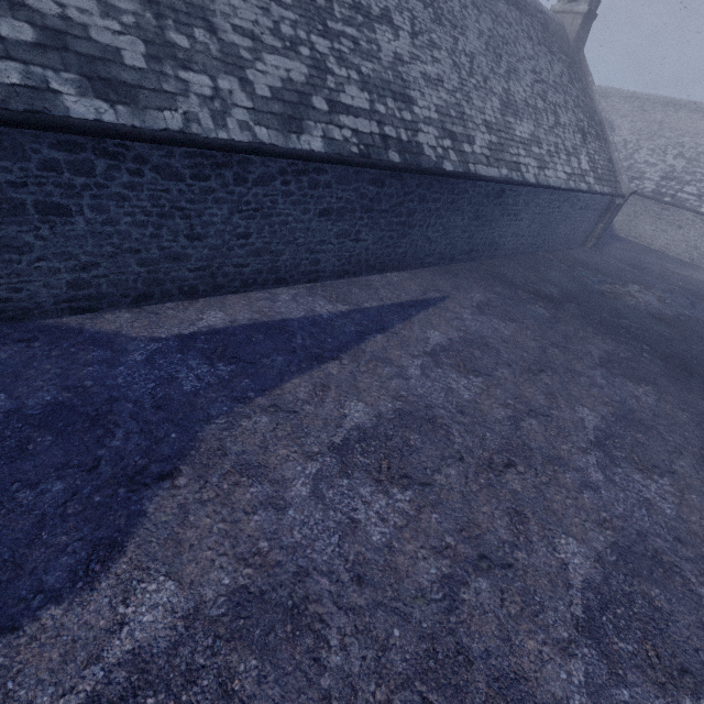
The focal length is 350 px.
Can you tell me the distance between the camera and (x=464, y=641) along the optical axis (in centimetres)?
340

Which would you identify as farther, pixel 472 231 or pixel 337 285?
pixel 472 231

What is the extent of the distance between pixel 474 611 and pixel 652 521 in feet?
11.3

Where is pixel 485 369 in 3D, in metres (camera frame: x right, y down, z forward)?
(2.80, 0.36, 7.38)

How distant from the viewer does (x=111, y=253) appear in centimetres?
567

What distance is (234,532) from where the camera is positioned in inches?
146

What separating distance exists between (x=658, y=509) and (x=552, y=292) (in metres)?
8.69

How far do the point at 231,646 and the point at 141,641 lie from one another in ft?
2.37

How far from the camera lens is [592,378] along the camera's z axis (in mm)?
8047

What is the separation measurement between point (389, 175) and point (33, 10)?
6246mm

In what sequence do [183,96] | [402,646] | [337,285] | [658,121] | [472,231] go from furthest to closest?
1. [658,121]
2. [472,231]
3. [337,285]
4. [183,96]
5. [402,646]

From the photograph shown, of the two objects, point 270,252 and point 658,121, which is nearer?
point 270,252

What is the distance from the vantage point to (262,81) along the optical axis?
20.5 ft

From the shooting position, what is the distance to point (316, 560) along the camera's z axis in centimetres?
368

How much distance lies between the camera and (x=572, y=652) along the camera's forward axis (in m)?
3.53

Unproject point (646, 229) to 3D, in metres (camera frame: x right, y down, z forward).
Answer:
(20.95, -8.73, 25.06)

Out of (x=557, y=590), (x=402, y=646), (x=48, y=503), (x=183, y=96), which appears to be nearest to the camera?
(x=402, y=646)

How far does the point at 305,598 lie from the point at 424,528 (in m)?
1.58

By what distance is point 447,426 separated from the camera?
574 cm

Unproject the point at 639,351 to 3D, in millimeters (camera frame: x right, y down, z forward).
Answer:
(8089, -15, 9898)

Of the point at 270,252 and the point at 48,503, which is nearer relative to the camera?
the point at 48,503

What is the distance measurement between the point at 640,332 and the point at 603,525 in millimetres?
8920

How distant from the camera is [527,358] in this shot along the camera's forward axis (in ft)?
26.8
